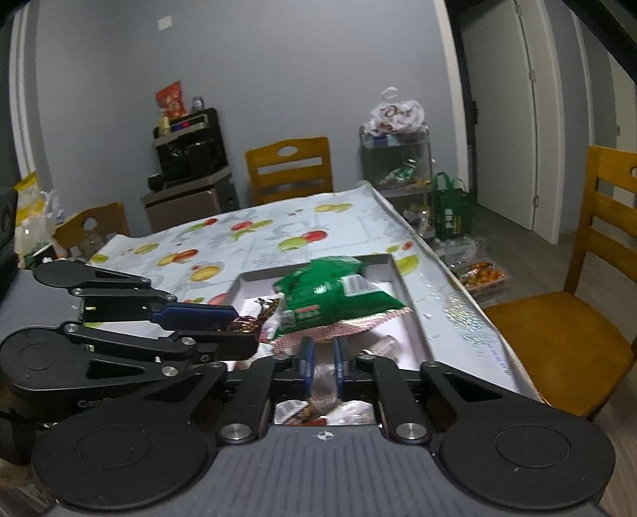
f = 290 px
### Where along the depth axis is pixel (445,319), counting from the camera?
Its depth is about 0.26 metres.

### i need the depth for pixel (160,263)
I'd say 0.57 metres.

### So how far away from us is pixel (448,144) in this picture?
Depth: 1.49 metres.

